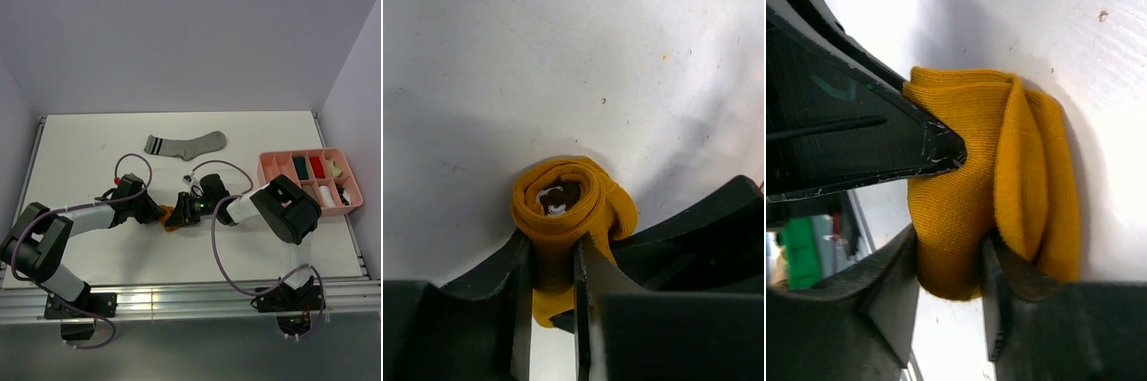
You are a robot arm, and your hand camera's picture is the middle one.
Distance from camera to the surface at (582, 274): does it exceed 20 cm? Answer yes or no.
no

What's the camera's distance to the surface at (414, 75)?
approx. 9.3 cm

Taking 6 cm as the threshold, is the surface at (427, 58) beyond it from the camera? Answer yes or no.
yes

Nearer to camera: the surface at (394, 33), or the surface at (408, 199)?
the surface at (394, 33)

The surface at (601, 146) and the surface at (691, 94): which of them is farther from the lens?
the surface at (691, 94)

What is the direct line distance between the surface at (601, 146) and the surface at (394, 33)?
approx. 10.5 cm

